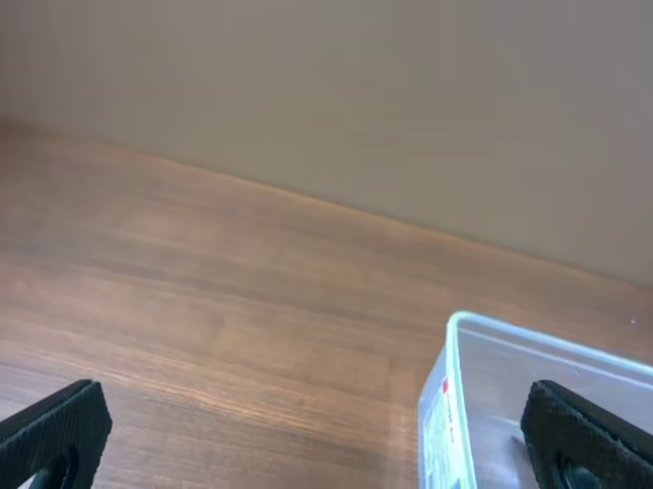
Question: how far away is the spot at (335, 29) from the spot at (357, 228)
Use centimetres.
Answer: 25.3

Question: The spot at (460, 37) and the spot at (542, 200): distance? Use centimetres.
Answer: 25.9

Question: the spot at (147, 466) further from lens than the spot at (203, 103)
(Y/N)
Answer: N

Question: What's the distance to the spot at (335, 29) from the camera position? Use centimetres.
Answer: 52.6

